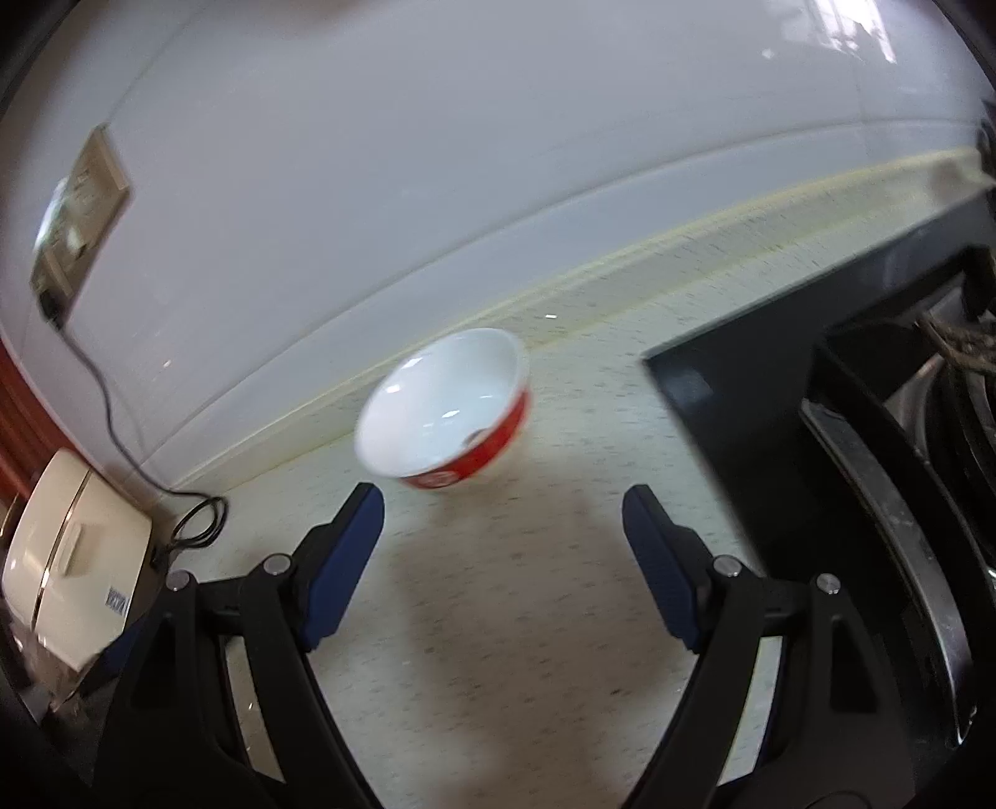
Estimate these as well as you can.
Query: How broad is the bowl @ (447,411) (cm)? Round it. Leave out the unit.
Result: 11
Query: How far does the camera sit from the bowl @ (447,411) (cm)? Round it. Leave out the unit.
Result: 26
